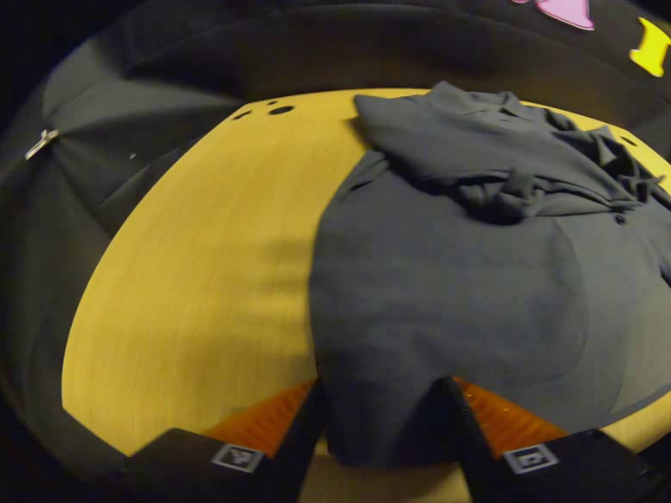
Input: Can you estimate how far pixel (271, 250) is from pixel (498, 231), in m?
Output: 0.192m
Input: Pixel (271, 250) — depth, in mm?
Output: 228mm
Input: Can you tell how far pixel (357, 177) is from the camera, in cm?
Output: 27.8cm
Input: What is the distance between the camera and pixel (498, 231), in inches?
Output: 8.0in
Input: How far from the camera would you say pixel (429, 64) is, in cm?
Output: 46.2cm
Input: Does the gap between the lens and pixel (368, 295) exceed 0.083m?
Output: yes
